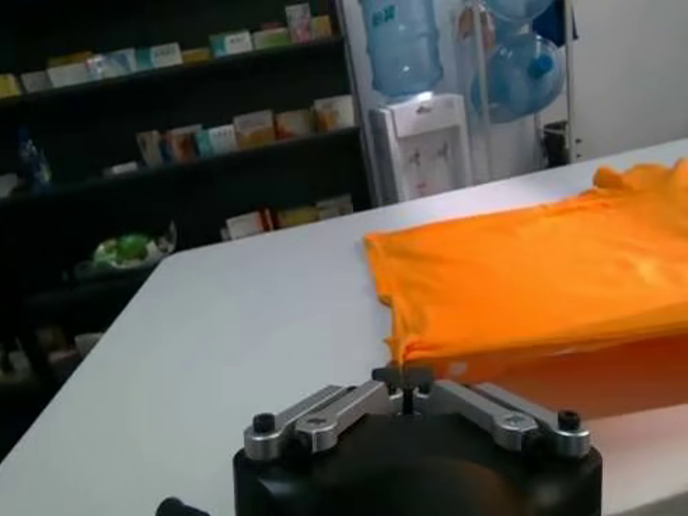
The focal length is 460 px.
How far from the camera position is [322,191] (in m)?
1.981

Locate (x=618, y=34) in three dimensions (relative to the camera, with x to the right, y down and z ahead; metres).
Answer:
(1.191, -0.969, 1.926)

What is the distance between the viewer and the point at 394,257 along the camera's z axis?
0.548 metres

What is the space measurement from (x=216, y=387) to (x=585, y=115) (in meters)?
2.172

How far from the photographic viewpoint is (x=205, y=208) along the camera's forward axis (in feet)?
6.448

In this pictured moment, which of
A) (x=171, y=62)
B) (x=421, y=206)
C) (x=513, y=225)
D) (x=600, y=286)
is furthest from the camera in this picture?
(x=171, y=62)

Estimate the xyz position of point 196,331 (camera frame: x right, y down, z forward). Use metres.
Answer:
(-0.149, 0.075, 0.481)

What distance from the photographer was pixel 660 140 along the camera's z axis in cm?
210.8

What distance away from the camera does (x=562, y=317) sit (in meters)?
0.356

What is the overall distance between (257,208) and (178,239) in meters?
0.355

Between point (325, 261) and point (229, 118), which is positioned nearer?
point (325, 261)

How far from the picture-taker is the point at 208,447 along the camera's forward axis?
314 mm

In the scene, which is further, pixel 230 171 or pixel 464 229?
pixel 230 171

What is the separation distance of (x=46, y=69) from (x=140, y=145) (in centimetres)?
39.5

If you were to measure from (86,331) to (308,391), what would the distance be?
81.42 inches

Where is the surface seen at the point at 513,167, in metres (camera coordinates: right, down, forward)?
(0.771, -0.409, 2.054)

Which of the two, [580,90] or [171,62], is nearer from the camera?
[171,62]

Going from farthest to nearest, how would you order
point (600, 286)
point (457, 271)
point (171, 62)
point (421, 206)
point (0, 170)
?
point (0, 170)
point (171, 62)
point (421, 206)
point (457, 271)
point (600, 286)

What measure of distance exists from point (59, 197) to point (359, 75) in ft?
4.198

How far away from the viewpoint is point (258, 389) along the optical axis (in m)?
0.365

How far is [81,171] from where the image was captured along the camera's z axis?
1.908 m

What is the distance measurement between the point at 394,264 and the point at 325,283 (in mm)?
81

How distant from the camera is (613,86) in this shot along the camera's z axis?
1.999 meters
